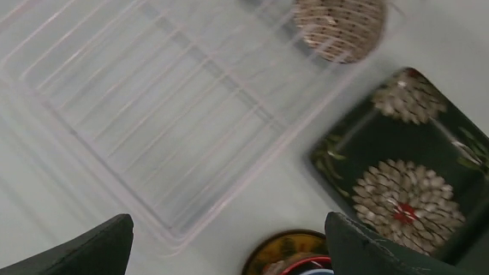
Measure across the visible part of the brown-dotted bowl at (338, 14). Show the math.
True span ~ 11.4 cm
Edges: (294, 18), (385, 18)
Apparent span = 385 - 294 = 91 px
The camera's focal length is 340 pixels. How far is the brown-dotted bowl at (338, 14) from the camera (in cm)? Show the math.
Depth = focal length * true span / apparent span = 340 * 11.4 / 91 = 42.6 cm
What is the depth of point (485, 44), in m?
0.46
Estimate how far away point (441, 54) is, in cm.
45.9
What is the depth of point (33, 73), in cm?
45.5
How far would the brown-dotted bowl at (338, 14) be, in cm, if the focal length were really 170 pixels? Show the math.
Depth = focal length * true span / apparent span = 170 * 11.4 / 91 = 21.3 cm
